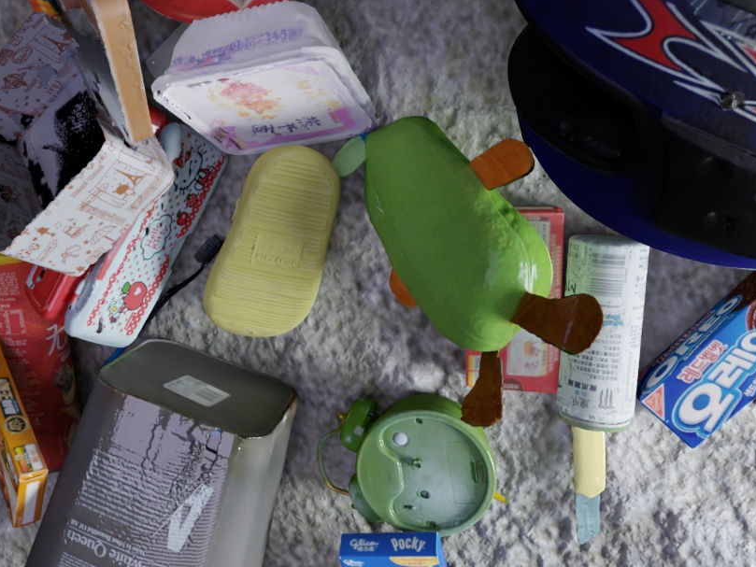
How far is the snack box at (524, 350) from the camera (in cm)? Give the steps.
Endpoints: (523, 207), (510, 390)
True span ≈ 15.0 cm
Span in pixels = √((523 − 510)² + (390 − 207)²) = 183 px
Focal length ≈ 860 px
Depth = focal length × true span ÷ span in pixels = 860 × 15.0 ÷ 183 = 70.5 cm
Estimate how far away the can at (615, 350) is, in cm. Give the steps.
Endpoints: (609, 235), (593, 430)
True span ≈ 15.1 cm
Span in pixels = √((609 − 593)² + (430 − 235)²) = 196 px
Depth = focal length × true span ÷ span in pixels = 860 × 15.1 ÷ 196 = 66.3 cm
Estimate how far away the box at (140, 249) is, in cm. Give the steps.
Endpoints: (206, 141), (65, 332)
True span ≈ 20.5 cm
Span in pixels = √((206 − 65)² + (332 − 141)²) = 237 px
Depth = focal length × true span ÷ span in pixels = 860 × 20.5 ÷ 237 = 74.4 cm
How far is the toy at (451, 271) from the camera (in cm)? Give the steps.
Endpoints: (363, 134), (496, 422)
True span ≈ 23.8 cm
Span in pixels = √((496 − 363)² + (422 − 134)²) = 317 px
Depth = focal length × true span ÷ span in pixels = 860 × 23.8 ÷ 317 = 64.6 cm
